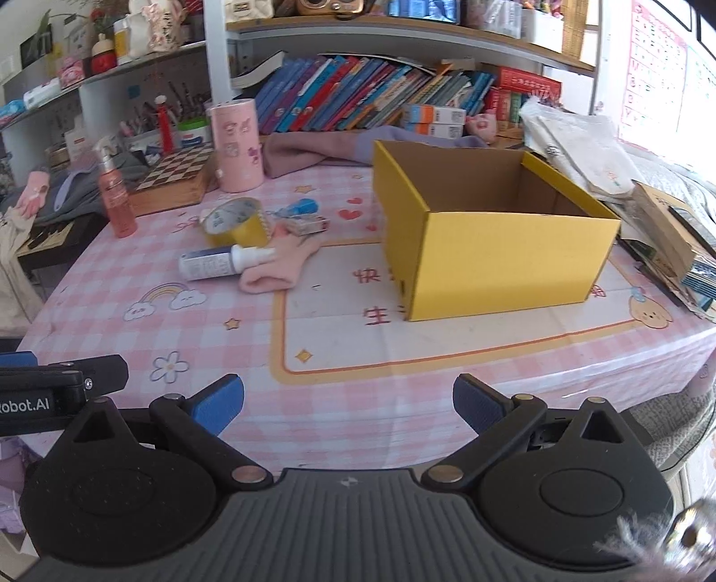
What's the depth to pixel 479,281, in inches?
Somewhere near 11.7 inches.

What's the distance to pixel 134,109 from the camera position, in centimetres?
Around 77.4 centimetres.

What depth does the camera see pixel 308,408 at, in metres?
Maybe 0.262 metres.

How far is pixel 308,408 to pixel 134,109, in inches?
approx 42.2 inches

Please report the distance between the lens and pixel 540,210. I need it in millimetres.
It's about 411 millimetres away.

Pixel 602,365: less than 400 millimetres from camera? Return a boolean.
True

